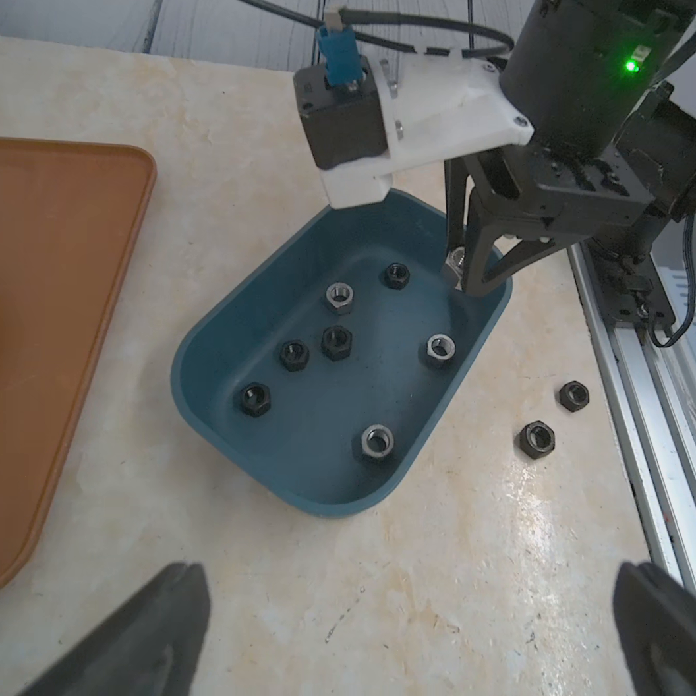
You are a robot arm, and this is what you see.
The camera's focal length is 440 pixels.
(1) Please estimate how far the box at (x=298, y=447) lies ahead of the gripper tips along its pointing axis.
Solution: 0.184 metres
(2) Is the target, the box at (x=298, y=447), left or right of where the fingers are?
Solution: left
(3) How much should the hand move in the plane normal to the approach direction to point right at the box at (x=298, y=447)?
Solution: left by 0.071 metres and down by 0.129 metres
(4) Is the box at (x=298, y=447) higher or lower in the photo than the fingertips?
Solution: higher
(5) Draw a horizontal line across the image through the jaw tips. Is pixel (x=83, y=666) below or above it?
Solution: below
